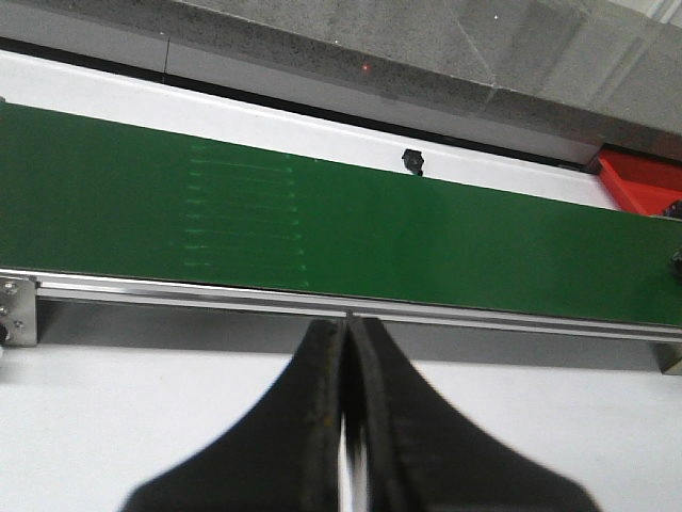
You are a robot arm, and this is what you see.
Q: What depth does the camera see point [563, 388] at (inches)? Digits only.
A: 18.0
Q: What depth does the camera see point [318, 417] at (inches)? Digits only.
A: 3.1
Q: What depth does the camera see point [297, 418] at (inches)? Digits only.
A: 3.0
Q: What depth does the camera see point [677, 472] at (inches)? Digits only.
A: 17.1
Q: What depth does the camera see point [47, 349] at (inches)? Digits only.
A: 13.2
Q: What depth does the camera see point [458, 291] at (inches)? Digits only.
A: 15.5
